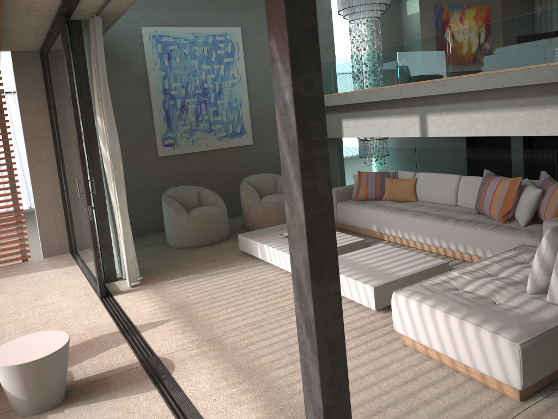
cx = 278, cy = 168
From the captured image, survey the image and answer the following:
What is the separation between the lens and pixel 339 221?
6.84 meters

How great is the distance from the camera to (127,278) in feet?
17.3

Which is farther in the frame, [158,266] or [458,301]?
[158,266]

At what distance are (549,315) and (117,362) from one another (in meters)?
3.01

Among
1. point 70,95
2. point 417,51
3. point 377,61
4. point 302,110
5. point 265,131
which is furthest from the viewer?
point 265,131

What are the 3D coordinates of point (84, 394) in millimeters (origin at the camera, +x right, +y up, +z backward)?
(-1317, -1528, -3265)

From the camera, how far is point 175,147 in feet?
25.9

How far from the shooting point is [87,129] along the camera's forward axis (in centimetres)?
534

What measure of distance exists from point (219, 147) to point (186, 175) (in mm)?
762

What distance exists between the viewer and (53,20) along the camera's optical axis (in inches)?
202

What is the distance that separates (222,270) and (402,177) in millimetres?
2841

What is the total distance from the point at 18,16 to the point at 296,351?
13.6 feet

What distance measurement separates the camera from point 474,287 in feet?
11.0

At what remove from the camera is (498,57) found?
18.3ft

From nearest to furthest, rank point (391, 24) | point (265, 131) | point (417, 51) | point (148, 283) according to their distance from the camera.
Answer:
point (148, 283) < point (417, 51) < point (265, 131) < point (391, 24)

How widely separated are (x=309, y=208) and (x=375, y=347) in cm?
229

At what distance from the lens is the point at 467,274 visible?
3.59 m

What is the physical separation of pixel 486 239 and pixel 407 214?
1.09 metres

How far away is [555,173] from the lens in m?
5.82

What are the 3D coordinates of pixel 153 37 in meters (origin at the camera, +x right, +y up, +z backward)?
(-1.99, 2.09, -7.64)

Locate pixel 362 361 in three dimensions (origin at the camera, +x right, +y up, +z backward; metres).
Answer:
(0.57, -1.32, -3.29)

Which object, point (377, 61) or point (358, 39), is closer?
point (377, 61)

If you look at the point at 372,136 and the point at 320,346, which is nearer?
the point at 320,346
